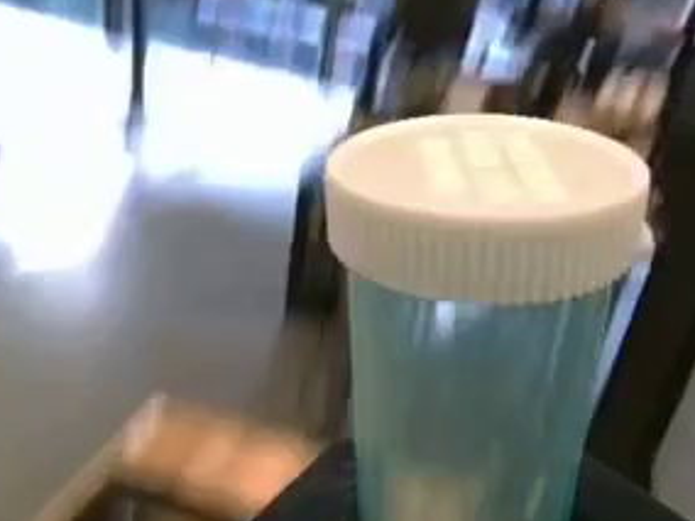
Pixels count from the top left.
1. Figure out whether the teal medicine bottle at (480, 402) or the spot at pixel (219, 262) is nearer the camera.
the teal medicine bottle at (480, 402)
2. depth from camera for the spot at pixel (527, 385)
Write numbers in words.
six centimetres
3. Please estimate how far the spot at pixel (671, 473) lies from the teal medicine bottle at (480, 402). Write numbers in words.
two hundred thirty-six centimetres
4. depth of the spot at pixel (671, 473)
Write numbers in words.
two hundred sixteen centimetres
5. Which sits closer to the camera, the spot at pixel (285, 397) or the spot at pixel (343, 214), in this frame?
the spot at pixel (343, 214)
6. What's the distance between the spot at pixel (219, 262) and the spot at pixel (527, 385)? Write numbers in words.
three hundred one centimetres
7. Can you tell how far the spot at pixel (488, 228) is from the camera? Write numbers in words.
five centimetres
